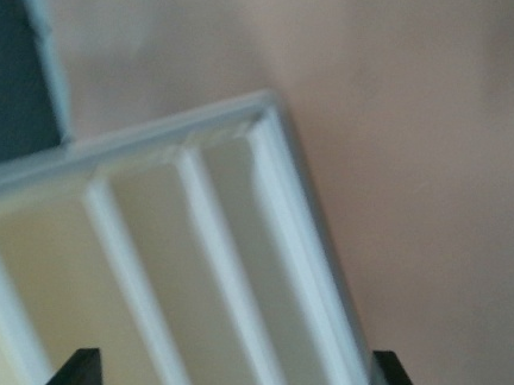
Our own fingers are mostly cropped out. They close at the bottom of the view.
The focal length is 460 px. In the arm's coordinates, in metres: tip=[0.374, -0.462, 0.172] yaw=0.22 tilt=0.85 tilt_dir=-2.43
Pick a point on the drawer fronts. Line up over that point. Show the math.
Drawer fronts: pixel (156, 270)
Spot straight below the gripper: (457, 208)
Error right in the picture ≈ -0.126 m
Error up in the picture ≈ -0.034 m
Picture right, in the arm's axes = (cos(yaw), sin(yaw)) = (cos(0.22), sin(0.22)) = (0.976, 0.218)
Picture up, in the arm's axes = (-sin(yaw), cos(yaw)) = (-0.218, 0.976)
Move = error right * picture right + error up * picture up = -0.126 * (0.976, 0.218) + (-0.034) * (-0.218, 0.976) = (-0.116, -0.061) m
New position = tip + move = (0.374, -0.462) + (-0.116, -0.061) = (0.258, -0.523) m
Length of the move = sqrt((-0.116)^2 + (-0.061)^2) = 0.131 m
Lined up to begin with (within 0.02 m)? 0.131 >= 0.02, so no
